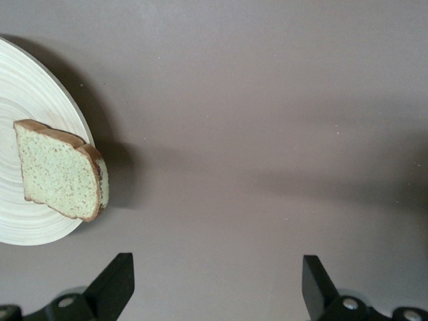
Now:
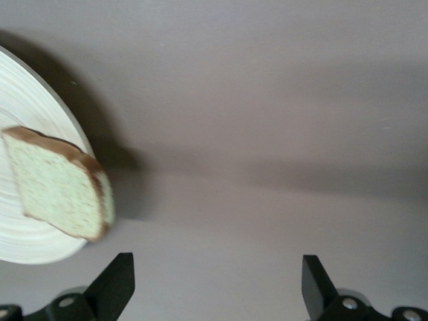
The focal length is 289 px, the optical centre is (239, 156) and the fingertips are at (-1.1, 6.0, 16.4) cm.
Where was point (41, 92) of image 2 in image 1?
[55, 90]
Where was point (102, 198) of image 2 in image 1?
[100, 181]
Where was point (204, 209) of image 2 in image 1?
[189, 201]
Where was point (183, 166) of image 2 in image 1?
[172, 162]
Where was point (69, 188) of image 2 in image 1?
[71, 172]
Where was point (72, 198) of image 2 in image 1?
[73, 182]
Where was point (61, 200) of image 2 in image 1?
[62, 184]
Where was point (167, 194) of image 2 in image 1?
[156, 186]
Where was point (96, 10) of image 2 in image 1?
[107, 27]
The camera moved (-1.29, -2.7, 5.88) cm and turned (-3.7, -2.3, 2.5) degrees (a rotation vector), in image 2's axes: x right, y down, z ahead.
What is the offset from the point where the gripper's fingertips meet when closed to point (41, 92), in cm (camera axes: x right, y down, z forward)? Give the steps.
Match in image 1: (55, 90)
Lens distortion: small
With the camera's turn undone = (55, 90) rotated by (3.7, 2.3, -2.5) degrees = (65, 80)
Disparity in x = 65 - 41 = 24 px
Pixels from centre = 65 - 239 = -174 px
Depth = (focal length * move right - pixels from centre * move ahead) / disparity = (289 * (-1.29) - (-174) * 5.88) / 24 = (-372.81 - (-1023.12)) / 24 = 650.31 / 24 = 27.1 cm
Right of the camera ~ -18.9 cm
Down from the camera ~ -6.1 cm
From the fingertips = (right, down, depth) - fingertips = (-18.9, -6.1, 27.1) - (-1.1, 6.0, 16.4) = (-17.8, -12.1, 10.7) cm
Is that point where the fingertips would close? no
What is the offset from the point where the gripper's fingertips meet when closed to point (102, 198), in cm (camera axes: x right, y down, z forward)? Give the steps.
Match in image 1: (100, 181)
Lens distortion: small
With the camera's turn undone = (100, 181) rotated by (3.7, 2.3, -2.5) degrees = (115, 168)
Disparity in y = 168 - 198 = -30 px
Pixels from centre = 168 - 156 = 12 px
Depth = (focal length * move down - pixels from centre * move ahead) / disparity = (289 * (-2.7) - 12 * 5.88) / (-30) = (-780.3 - 70.56) / (-30) = -850.86 / (-30) = 28.4 cm
Right of the camera ~ -13.6 cm
Down from the camera ~ 4.2 cm
From the fingertips = (right, down, depth) - fingertips = (-13.6, 4.2, 28.4) - (-1.1, 6.0, 16.4) = (-12.5, -1.8, 12.0) cm
Is that point where the fingertips would close? no
